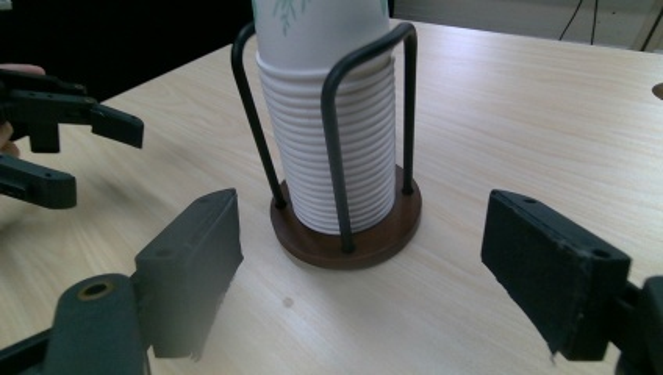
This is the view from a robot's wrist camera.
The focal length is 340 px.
The point at [618, 307] is how far from the camera? Use m. No need to be exact.
0.06
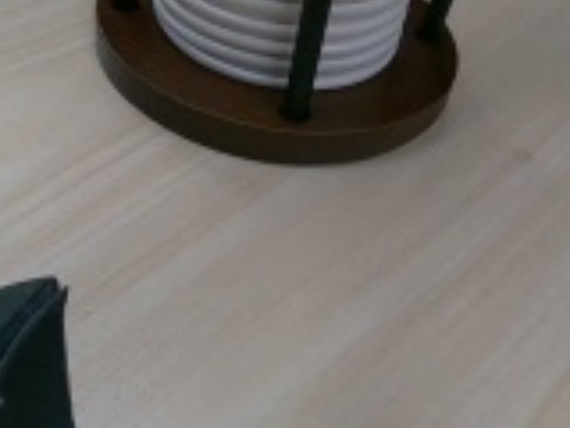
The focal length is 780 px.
The point at [454, 126] is how far from the camera? Use m. No need to be exact.
0.23
